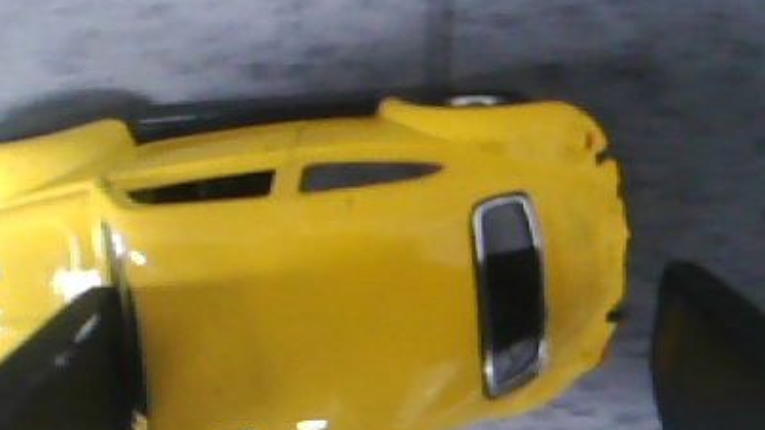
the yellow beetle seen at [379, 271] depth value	0.109 m
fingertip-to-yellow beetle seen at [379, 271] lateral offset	Left: 0.003 m
